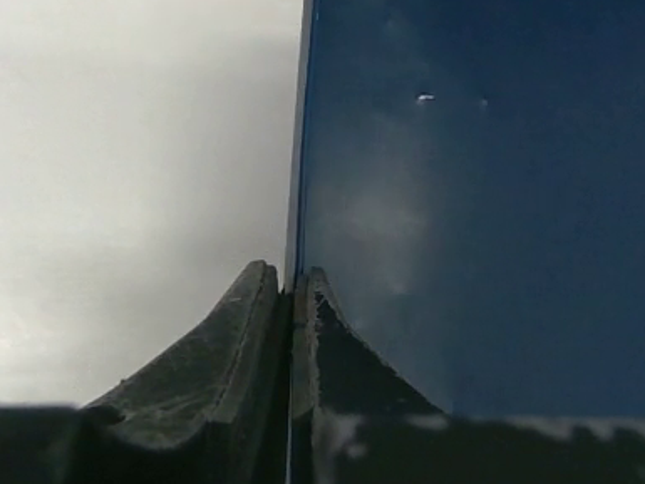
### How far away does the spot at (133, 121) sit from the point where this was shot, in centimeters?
33.9

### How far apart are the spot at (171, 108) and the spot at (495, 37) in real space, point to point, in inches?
7.1

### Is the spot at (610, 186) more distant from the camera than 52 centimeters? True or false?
False.

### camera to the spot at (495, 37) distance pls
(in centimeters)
21.5

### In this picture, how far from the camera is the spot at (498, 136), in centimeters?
21.4

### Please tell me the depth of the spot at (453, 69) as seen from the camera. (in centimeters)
20.6

